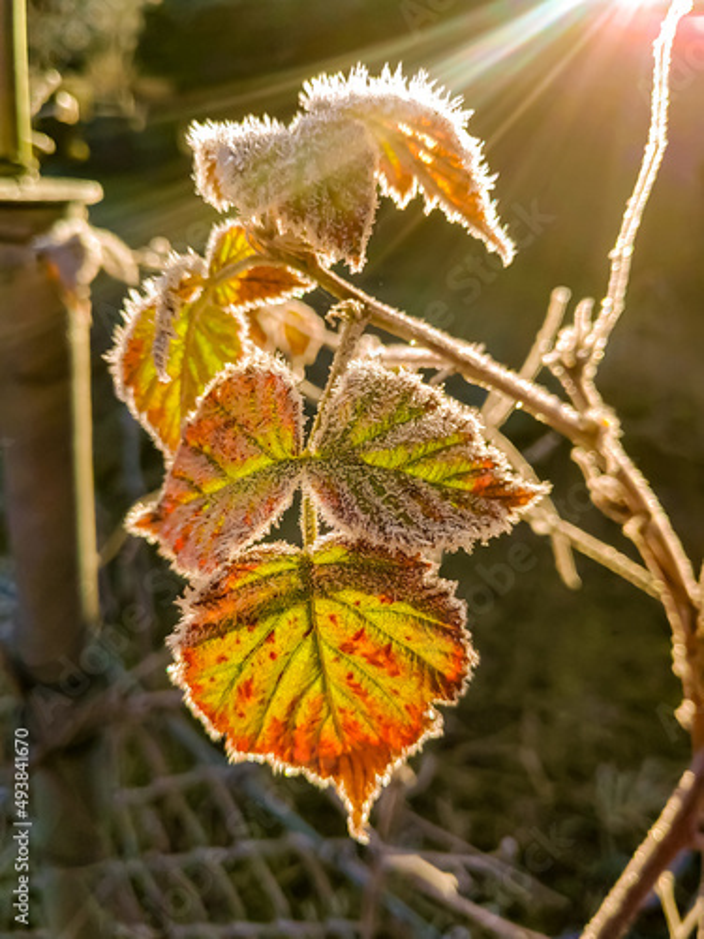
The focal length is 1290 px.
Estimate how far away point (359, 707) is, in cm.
23.9
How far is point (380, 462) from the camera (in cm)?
22.6
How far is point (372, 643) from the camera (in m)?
0.236
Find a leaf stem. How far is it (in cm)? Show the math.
Location: (459, 357)
Edges: (286, 256), (594, 436)
Size in the image = √((594 − 286)² + (436 − 256)²) = 357 px
True size ≈ 6.6 cm
Depth = focal length × true size / size in the image = 1290 × 6.6 / 357 = 23.8 cm
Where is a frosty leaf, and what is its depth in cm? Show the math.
Location: (325, 660)
Edges: (171, 645), (468, 671)
Size in the image = √((468 − 171)² + (671 − 645)²) = 298 px
True size ≈ 5.5 cm
Depth = focal length × true size / size in the image = 1290 × 5.5 / 298 = 23.8 cm
